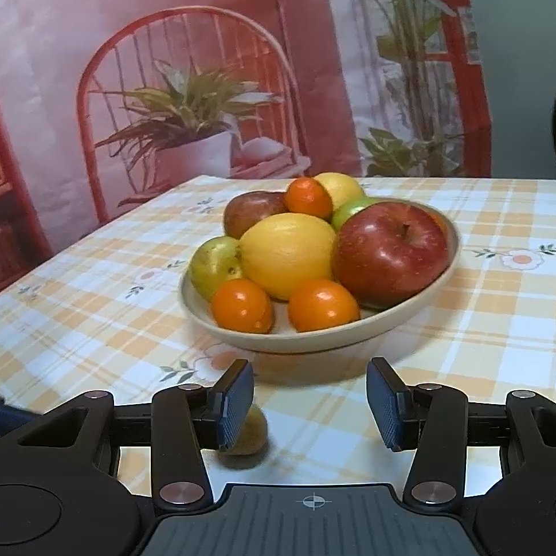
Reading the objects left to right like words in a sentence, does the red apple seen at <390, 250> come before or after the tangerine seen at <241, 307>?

After

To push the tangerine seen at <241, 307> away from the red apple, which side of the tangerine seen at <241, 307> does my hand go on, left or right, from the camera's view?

Right

